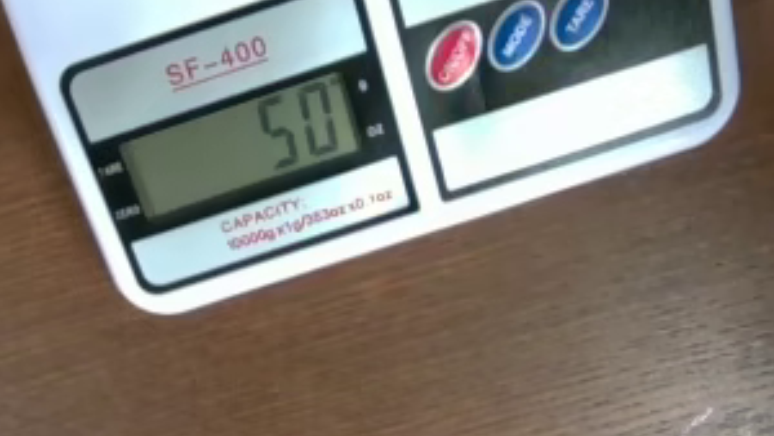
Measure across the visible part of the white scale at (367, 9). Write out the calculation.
Actual size ~ 15.9 cm
Edges: (24, 58), (736, 58)
Apparent size = 736 - 24 = 712 px
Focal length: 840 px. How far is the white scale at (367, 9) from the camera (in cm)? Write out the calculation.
Depth = focal length * actual size / apparent size = 840 * 15.9 / 712 = 18.8 cm
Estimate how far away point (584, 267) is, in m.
0.22
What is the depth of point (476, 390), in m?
0.22
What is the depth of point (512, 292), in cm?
21.7
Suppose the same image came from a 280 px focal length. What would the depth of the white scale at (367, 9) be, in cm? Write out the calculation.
Depth = focal length * actual size / apparent size = 280 * 15.9 / 712 = 6.3 cm
